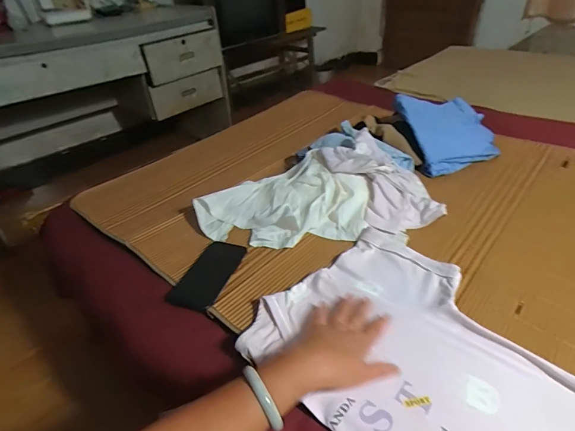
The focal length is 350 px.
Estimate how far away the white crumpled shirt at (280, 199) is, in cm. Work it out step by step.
Endpoints: (194, 210), (369, 190)
Physical size: about 39.5 cm
Apparent size = sqrt((369 - 194)^2 + (210 - 190)^2) = 176 px
Distance = focal length * physical size / apparent size = 350 * 39.5 / 176 = 78.6 cm
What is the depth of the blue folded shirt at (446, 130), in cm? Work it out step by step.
Endpoints: (399, 94), (437, 176)
Physical size: about 25.8 cm
Apparent size = sqrt((437 - 399)^2 + (176 - 94)^2) = 90 px
Distance = focal length * physical size / apparent size = 350 * 25.8 / 90 = 100.3 cm
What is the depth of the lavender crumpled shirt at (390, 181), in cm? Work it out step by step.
Endpoints: (319, 152), (445, 214)
Physical size: about 32.6 cm
Apparent size = sqrt((445 - 319)^2 + (214 - 152)^2) = 140 px
Distance = focal length * physical size / apparent size = 350 * 32.6 / 140 = 81.5 cm
